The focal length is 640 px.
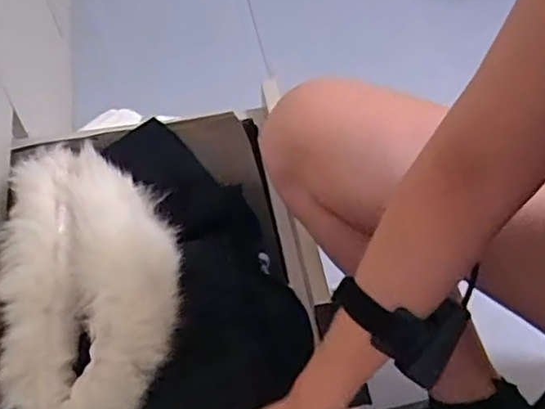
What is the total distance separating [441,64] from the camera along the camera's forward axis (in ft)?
5.301

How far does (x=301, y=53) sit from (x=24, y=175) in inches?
43.27

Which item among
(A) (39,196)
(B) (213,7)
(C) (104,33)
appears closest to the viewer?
(A) (39,196)

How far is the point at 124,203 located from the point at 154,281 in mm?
106

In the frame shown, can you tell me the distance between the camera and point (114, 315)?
55.2 cm

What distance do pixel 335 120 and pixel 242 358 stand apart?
25.6cm

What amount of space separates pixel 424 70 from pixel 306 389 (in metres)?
1.281

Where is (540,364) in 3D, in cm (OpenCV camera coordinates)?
(35.5, 21.1, 84.5)

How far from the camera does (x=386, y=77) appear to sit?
164.7cm

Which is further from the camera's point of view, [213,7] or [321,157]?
[213,7]

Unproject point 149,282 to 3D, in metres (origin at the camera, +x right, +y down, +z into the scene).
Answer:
(-0.118, 0.074, 0.606)

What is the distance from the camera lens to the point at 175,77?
1494 millimetres

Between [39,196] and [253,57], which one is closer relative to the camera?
[39,196]

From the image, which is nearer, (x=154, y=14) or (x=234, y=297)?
(x=234, y=297)

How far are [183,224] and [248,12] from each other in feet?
3.308

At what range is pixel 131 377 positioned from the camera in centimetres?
54.4

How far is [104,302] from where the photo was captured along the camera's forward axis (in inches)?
21.91

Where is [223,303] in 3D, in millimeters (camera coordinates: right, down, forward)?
(-51, 103, 662)

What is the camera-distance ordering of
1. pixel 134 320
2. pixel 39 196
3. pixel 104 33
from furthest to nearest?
pixel 104 33
pixel 39 196
pixel 134 320

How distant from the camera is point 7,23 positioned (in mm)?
999

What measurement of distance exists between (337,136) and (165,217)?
9.66 inches

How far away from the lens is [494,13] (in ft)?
5.146

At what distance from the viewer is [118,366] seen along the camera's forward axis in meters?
0.543
